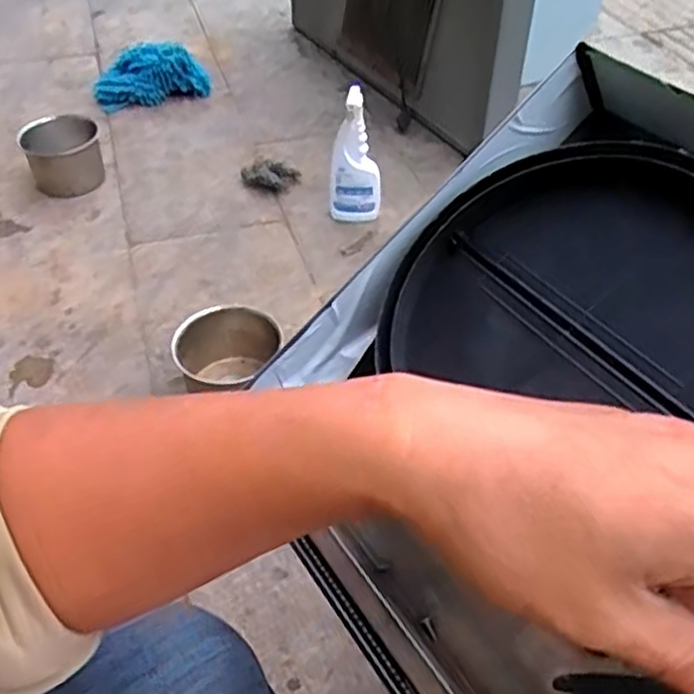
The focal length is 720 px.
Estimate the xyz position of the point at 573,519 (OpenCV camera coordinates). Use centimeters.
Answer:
(5.8, 4.4, 18.5)

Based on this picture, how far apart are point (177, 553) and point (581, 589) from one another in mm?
135

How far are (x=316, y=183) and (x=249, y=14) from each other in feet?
4.13

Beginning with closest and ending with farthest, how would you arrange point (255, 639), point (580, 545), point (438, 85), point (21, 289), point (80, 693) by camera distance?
point (580, 545)
point (80, 693)
point (255, 639)
point (21, 289)
point (438, 85)

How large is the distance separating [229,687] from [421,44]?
156.0 centimetres

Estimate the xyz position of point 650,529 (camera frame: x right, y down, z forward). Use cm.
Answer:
(7.4, 4.5, 17.8)

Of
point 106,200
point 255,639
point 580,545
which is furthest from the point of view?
point 106,200

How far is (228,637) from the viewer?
1.216 feet

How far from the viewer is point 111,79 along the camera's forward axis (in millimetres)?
1702

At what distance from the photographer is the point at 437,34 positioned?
1648 mm

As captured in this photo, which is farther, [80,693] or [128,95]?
[128,95]

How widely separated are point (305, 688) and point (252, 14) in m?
2.30

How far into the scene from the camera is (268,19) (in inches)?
87.46

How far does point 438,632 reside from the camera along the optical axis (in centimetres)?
39.1

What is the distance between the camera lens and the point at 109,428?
254mm

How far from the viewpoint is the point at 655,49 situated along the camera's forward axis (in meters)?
2.23

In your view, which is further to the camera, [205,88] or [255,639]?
[205,88]

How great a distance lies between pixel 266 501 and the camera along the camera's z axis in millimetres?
231

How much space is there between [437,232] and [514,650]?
0.737 ft

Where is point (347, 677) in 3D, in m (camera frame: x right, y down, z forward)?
(0.001, 0.363, 0.794)

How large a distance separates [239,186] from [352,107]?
13.14 inches

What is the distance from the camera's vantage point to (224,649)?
0.36m

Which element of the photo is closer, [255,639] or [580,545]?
[580,545]
